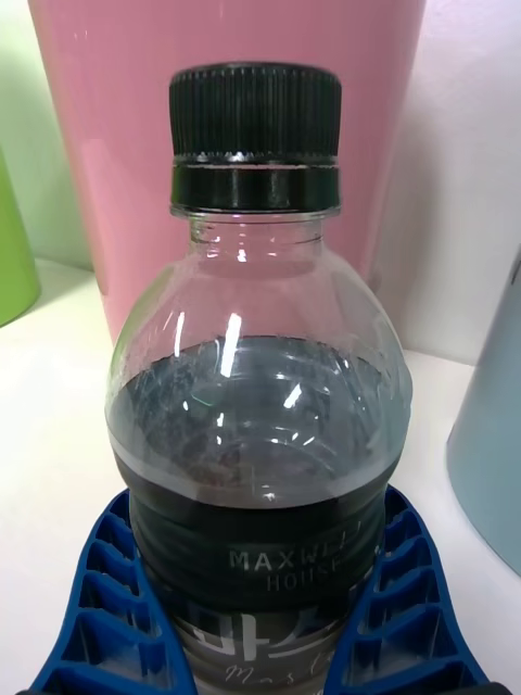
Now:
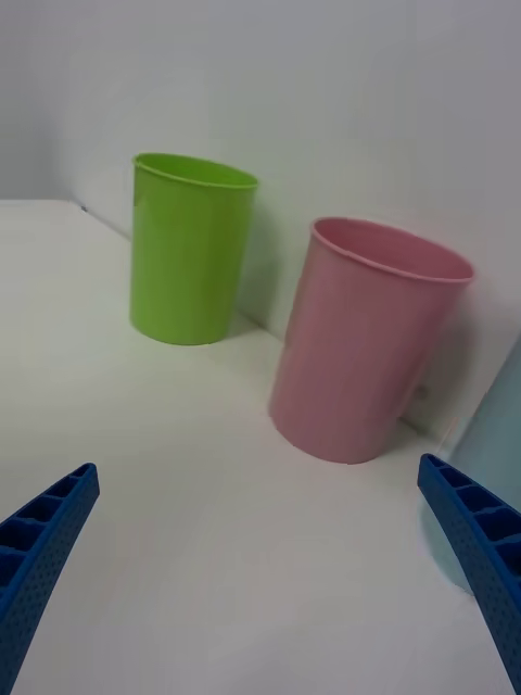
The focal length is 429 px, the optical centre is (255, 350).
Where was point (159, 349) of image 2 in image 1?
out of view
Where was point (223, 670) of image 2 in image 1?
out of view
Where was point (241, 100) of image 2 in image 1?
out of view
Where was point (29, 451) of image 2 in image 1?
out of view
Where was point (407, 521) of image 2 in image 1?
[434, 519]
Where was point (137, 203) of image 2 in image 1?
out of view
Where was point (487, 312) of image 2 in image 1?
[441, 93]
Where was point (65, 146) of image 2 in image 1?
out of view
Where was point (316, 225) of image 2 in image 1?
out of view
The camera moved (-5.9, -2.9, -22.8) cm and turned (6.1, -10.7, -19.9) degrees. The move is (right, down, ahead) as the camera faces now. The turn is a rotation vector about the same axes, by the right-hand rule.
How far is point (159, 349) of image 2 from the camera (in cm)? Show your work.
Match in image 1: out of view, so can't triangulate
Estimated depth ~ 57.5 cm
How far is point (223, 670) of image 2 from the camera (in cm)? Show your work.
Match in image 1: out of view, so can't triangulate
Estimated depth ~ 27.3 cm
